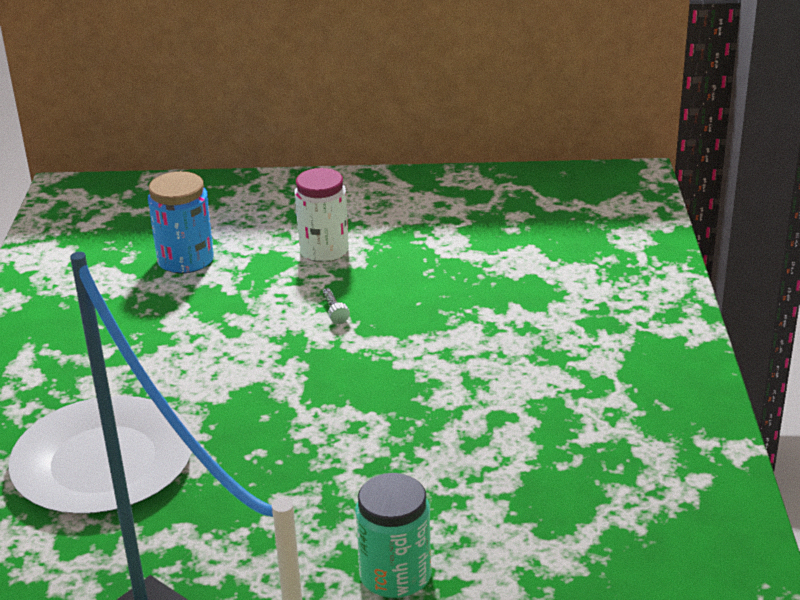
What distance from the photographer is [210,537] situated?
1589 millimetres

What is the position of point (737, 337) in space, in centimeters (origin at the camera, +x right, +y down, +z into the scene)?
(63.4, 7.0, 262.6)

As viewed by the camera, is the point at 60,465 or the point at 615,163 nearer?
the point at 60,465

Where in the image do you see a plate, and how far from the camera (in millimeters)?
(78, 459), 1706 millimeters

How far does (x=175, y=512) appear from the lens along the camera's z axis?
1626 millimetres

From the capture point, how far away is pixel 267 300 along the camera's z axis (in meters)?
2.00

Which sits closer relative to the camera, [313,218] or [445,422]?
[445,422]

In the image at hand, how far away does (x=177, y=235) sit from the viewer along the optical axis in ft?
6.63

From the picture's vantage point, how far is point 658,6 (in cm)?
217.7

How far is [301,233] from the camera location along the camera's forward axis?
6.765 feet

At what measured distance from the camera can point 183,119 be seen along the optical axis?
229.0 cm

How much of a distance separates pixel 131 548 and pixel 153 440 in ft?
1.06

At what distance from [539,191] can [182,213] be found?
0.59 meters

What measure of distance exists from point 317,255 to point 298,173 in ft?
0.96

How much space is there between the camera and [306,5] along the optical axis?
2.18 metres

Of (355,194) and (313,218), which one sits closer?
(313,218)

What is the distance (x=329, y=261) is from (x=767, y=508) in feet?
2.52

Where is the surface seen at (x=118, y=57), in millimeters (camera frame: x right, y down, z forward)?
(-449, -387, 2230)
